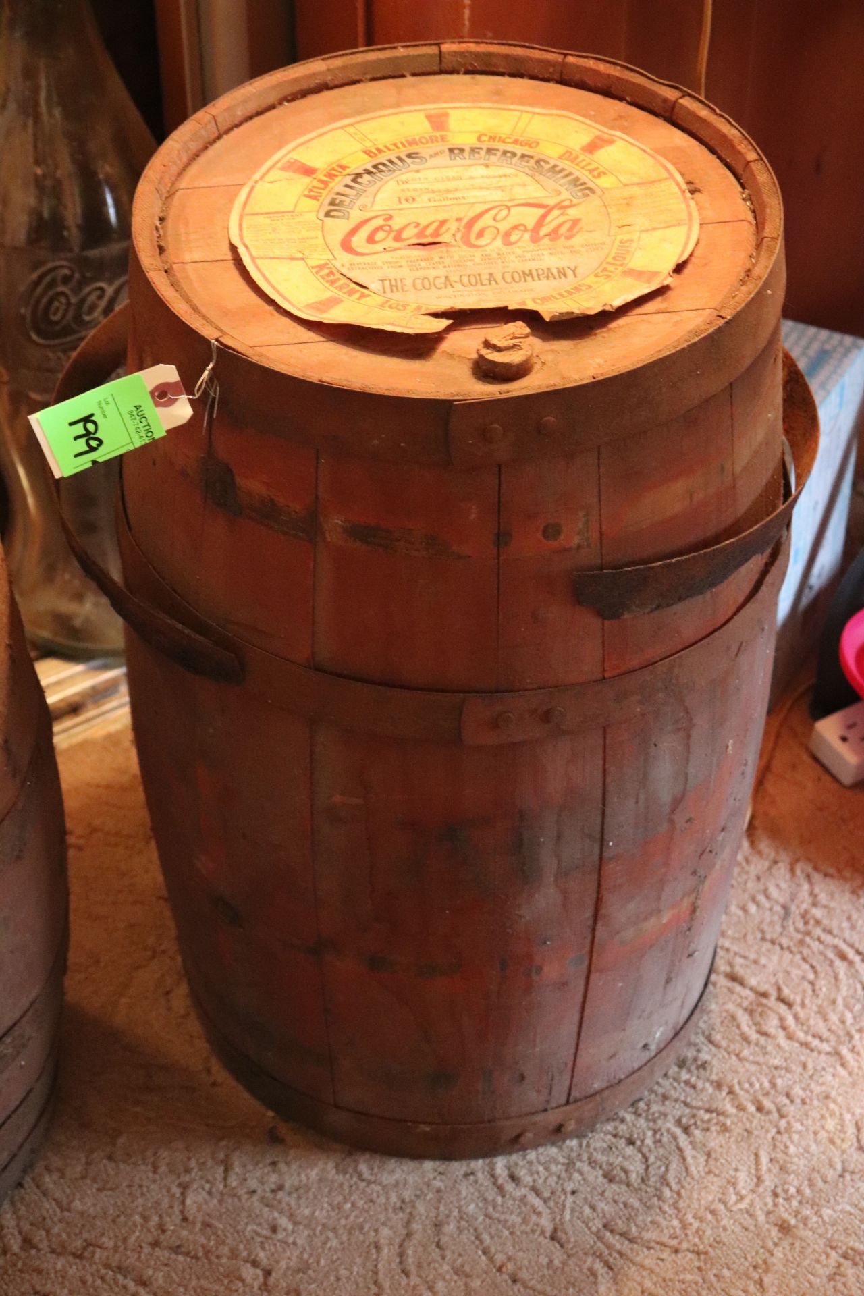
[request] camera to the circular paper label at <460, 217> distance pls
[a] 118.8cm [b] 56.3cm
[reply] a
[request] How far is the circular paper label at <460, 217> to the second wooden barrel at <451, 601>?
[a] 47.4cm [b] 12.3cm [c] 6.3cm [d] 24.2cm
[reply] d
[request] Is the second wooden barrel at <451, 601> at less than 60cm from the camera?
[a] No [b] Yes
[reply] a
